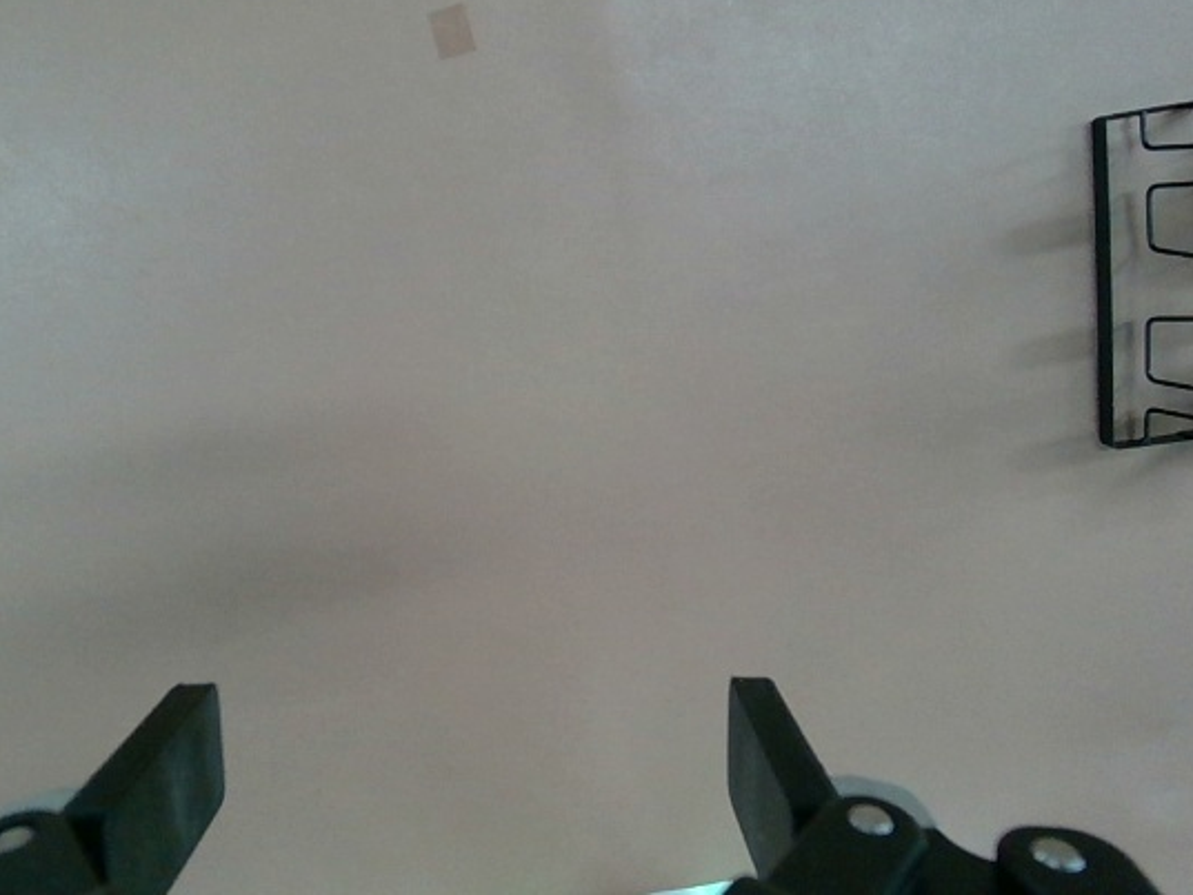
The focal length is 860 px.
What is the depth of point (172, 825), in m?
0.130
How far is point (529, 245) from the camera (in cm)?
56.3
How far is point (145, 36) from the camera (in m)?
0.533
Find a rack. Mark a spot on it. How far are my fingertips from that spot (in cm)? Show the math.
Where the fingertips would meet: pixel (479, 697), depth ≈ 16.4 cm
Rack: pixel (1165, 161), depth ≈ 56.3 cm
Forward = object depth − fingertip depth = 56.3 − 16.4 = 39.9 cm
Right of the fingertips ≈ 42.7 cm
Down from the fingertips ≈ -20.1 cm
Distance = √(forward² + right² + down²) = √(39.9² + 42.7² + (-20.1)²) = 61.8 cm
